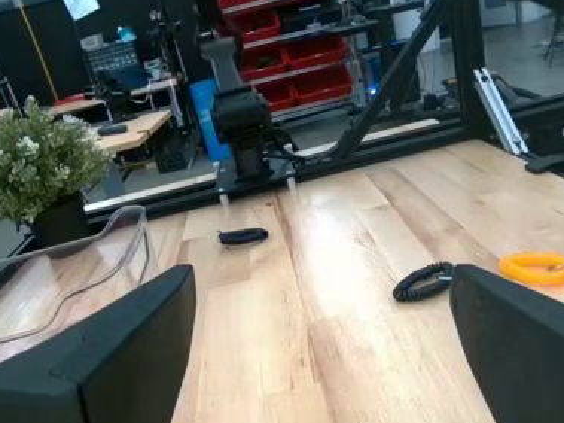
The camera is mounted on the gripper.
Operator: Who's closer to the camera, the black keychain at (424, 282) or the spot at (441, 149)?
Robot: the black keychain at (424, 282)
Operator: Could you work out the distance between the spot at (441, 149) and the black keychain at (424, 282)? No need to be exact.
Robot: around 0.38 metres
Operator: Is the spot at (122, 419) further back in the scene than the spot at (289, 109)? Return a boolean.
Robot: false
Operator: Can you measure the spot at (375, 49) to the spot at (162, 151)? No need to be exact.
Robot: around 1.86 metres
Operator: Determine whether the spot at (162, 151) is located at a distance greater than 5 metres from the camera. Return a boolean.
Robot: false
